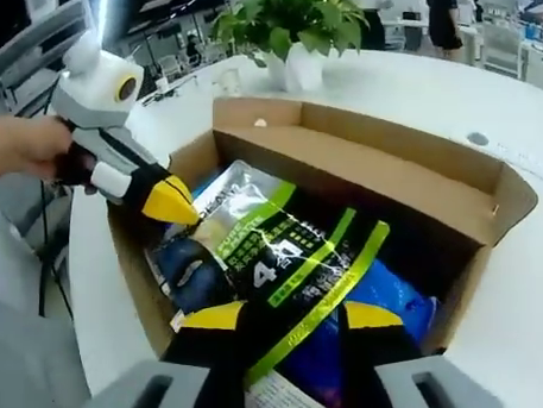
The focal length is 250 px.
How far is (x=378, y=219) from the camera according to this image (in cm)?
15.1

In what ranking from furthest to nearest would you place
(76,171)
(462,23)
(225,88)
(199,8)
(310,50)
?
1. (199,8)
2. (462,23)
3. (225,88)
4. (310,50)
5. (76,171)

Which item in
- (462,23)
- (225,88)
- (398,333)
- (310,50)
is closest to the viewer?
(398,333)

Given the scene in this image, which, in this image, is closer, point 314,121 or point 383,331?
point 383,331

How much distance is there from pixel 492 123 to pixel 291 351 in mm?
493

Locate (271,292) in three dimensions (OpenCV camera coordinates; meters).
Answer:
(0.000, 0.047, 0.127)

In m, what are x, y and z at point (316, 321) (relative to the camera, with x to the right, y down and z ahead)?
(0.021, 0.056, 0.109)

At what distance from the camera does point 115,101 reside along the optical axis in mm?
173

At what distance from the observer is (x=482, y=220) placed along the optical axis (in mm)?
120

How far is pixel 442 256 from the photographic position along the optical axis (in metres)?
0.121

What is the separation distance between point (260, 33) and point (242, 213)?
0.481m

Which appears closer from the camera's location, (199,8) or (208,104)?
(208,104)

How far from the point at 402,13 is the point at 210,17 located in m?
4.545

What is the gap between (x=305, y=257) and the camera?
13.5cm

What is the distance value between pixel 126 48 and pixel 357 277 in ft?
23.738

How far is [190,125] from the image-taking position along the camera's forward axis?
59.8cm

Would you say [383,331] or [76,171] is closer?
[383,331]

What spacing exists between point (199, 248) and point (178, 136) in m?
0.467

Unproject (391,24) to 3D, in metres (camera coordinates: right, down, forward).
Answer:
(1.351, -2.076, 2.097)

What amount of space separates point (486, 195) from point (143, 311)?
11.93 inches

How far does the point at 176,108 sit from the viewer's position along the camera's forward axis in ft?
2.584

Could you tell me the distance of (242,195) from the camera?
0.201 m

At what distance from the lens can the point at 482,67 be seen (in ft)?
5.494
